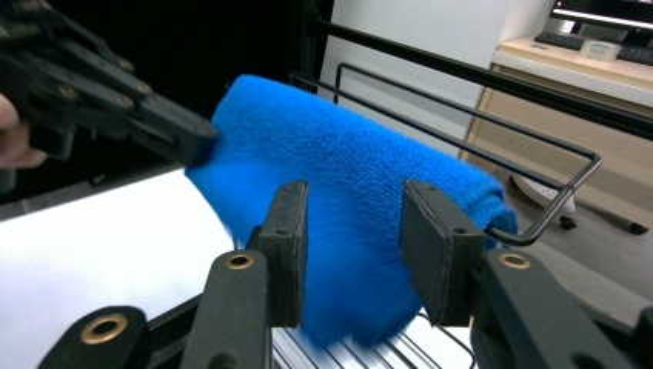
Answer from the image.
The spot at [370, 171] lies at roughly 5.4 inches from the camera.
Of the spot at [438, 311] and the spot at [456, 331], nearest the camera position is the spot at [438, 311].
The Euclidean distance from the spot at [319, 106] to the spot at [450, 319] measures 4.6 inches.
Checking the spot at [125, 268] against the spot at [450, 319], the one with less depth is the spot at [450, 319].
Along the camera's viewing axis, the spot at [431, 260] is 3.0 inches out.
The spot at [319, 106] appears at a camera distance of 6.5 inches.
The vector from the spot at [370, 171] to the spot at [456, 331] has a length of 12.7 inches.
The straight-line distance between the spot at [438, 311] and the spot at [431, 260] is 0.4 inches.
